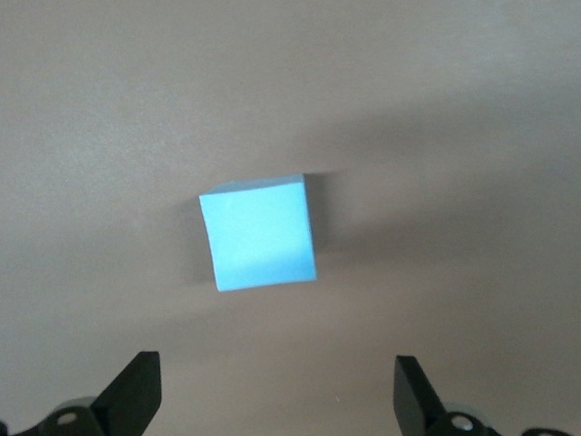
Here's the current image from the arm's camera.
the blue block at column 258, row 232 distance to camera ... 238 millimetres
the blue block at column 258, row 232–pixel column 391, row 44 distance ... 160 millimetres
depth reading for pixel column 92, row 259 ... 305 millimetres
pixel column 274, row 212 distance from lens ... 236 millimetres
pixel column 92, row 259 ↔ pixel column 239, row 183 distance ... 131 millimetres
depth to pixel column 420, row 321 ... 308 millimetres
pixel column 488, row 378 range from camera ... 315 millimetres
